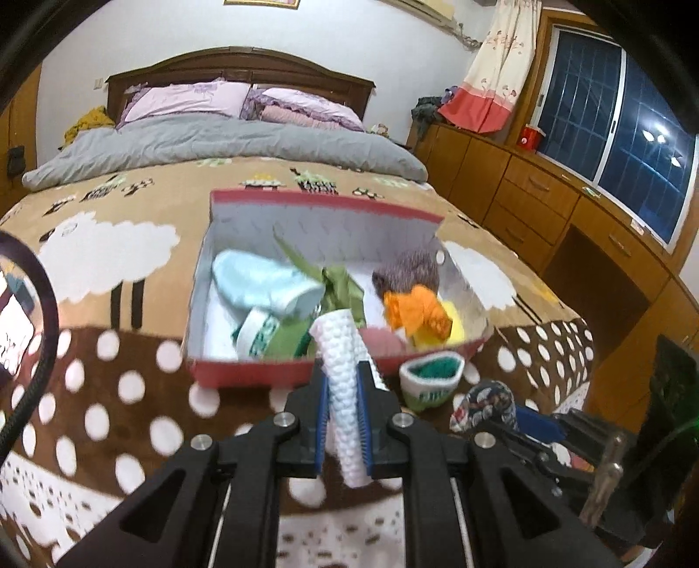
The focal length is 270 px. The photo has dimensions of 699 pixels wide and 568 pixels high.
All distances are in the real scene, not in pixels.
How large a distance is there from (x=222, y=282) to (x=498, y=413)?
0.243 metres

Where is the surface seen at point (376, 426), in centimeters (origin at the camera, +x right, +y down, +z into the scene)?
(1.2, 4.1, 7.9)

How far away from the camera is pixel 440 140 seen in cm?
167.0

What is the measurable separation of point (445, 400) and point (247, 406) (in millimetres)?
179

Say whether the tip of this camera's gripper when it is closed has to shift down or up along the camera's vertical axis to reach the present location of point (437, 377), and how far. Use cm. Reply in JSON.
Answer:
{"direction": "down", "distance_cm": 2.9}

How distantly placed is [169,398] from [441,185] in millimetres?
2017

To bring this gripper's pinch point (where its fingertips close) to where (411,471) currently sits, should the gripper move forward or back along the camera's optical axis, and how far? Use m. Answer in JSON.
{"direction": "back", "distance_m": 0.071}

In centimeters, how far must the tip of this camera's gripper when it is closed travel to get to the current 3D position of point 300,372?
6.9

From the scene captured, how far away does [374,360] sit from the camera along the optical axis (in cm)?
19.4

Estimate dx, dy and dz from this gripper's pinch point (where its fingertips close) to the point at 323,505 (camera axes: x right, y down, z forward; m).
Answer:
(-0.010, 0.107, 0.013)

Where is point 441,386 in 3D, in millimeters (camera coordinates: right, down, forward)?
(82, 69, 193)

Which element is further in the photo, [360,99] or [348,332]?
[360,99]

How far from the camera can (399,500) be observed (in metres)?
0.156

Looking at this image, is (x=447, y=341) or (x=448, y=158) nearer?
(x=447, y=341)

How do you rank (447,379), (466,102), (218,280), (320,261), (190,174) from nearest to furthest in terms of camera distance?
(447,379), (218,280), (320,261), (190,174), (466,102)

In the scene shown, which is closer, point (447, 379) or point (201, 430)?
point (201, 430)

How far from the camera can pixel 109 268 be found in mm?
245

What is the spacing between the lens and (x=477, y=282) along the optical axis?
16.58 inches

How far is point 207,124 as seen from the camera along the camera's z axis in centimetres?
77.4

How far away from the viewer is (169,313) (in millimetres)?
225

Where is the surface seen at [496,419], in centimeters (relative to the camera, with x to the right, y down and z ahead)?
(9.6, 7.3, 13.0)

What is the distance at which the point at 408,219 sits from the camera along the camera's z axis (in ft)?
1.000

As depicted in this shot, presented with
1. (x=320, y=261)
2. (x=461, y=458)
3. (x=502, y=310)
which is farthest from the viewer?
(x=502, y=310)

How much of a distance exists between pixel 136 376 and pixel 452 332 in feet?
0.993

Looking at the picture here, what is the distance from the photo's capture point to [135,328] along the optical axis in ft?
0.648

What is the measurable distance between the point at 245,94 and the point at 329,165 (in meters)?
0.880
